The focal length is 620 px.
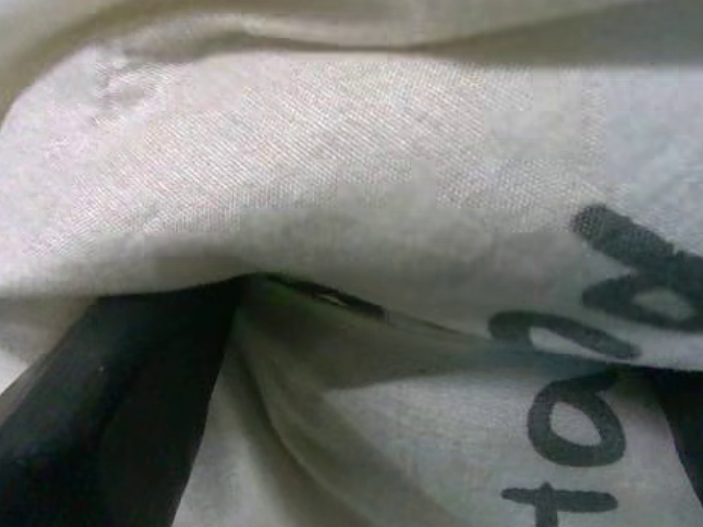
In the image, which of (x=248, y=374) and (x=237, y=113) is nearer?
(x=237, y=113)

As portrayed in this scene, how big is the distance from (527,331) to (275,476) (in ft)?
0.170

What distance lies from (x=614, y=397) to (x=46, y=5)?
8.7 centimetres

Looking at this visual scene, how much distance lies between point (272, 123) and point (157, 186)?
1.4 cm

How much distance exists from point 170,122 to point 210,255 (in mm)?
15

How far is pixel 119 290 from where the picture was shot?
7.1 cm

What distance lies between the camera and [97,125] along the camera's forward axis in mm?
70

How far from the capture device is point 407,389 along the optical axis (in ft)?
0.288

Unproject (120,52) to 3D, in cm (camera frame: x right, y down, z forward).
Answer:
(-2.6, -2.4, 6.9)

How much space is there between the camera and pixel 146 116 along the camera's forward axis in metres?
0.067

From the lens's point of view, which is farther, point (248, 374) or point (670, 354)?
point (248, 374)

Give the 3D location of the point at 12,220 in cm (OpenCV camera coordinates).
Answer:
(-3.8, -0.5, 7.2)

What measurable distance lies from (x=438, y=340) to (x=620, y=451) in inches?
1.14

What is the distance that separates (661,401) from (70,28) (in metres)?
0.088

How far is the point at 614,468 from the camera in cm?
8.4

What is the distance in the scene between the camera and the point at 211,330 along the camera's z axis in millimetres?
83

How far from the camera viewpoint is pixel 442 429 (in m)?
0.087

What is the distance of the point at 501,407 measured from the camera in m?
0.085

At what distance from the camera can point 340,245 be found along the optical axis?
0.200ft

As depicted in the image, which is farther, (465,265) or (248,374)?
(248,374)

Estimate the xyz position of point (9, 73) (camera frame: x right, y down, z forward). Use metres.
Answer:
(-0.044, -0.025, 0.082)
